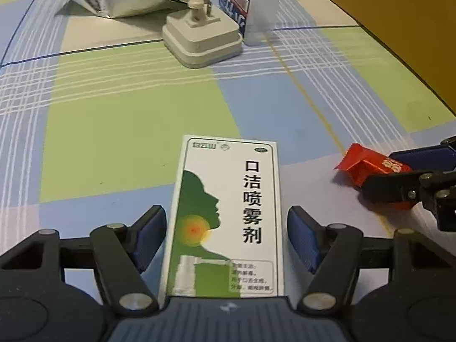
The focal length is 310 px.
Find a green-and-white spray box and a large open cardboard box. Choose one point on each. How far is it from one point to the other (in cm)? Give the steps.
Green-and-white spray box: at (228, 217), depth ≈ 13.3 cm
Large open cardboard box: at (423, 7), depth ≈ 26.5 cm
Offset across the image ≈ 26.7 cm
Depth offset = 26.5 - 13.3 = 13.2 cm
Straight-line distance = sqrt(offset across the image^2 + depth offset^2) = sqrt(26.7^2 + 13.2^2) = 29.8 cm
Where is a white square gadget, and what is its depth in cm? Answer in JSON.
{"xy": [202, 36], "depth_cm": 26.9}
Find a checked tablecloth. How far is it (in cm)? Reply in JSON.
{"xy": [107, 120], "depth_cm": 23.1}
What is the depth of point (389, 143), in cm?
23.7
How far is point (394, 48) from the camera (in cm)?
32.6
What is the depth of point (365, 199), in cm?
20.0
